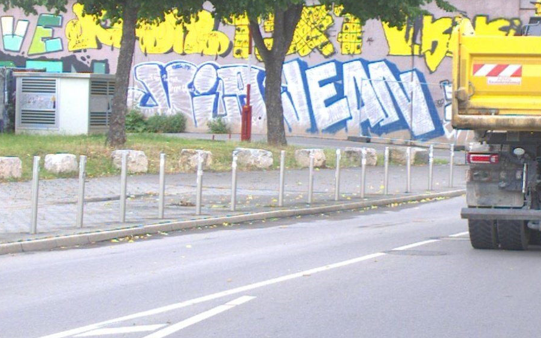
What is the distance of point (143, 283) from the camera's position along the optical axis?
61.4 ft

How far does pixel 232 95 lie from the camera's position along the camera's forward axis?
68.1 m

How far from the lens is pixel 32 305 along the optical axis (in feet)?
54.3

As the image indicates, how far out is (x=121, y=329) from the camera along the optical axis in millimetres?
14746

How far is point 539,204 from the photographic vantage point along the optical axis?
23.4m

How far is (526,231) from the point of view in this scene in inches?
940

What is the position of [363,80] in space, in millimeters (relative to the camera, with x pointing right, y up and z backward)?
(2982, 2819, -65870)

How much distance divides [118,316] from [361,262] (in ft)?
22.6

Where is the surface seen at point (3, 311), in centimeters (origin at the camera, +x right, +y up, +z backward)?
(-207, -110, -1591)

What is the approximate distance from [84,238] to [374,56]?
42421 mm

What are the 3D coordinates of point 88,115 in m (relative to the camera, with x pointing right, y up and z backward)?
(-4.66, 1.36, -52.67)

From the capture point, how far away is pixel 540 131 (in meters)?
23.0

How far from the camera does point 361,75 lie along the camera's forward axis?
65.8 meters

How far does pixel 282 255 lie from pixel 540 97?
11.1 feet

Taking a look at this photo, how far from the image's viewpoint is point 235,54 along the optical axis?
223 ft
